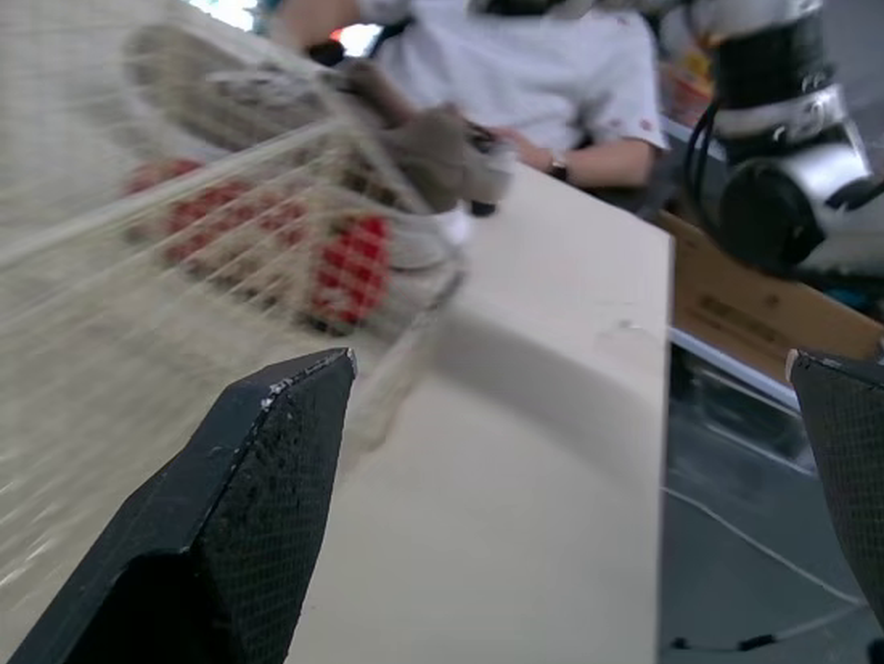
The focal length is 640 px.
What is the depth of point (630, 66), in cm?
105.0
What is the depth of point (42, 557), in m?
0.215
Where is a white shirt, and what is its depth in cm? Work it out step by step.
Position in the image: (566, 82)
Edge pixels: (382, 48), (657, 91)
Apparent size = sqrt((657 - 382)^2 + (91 - 48)^2) = 278 px
True size: about 46.2 cm
Distance from the camera = focal length * true size / apparent size = 640 * 46.2 / 278 = 106.4 cm
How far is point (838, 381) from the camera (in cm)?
8.9
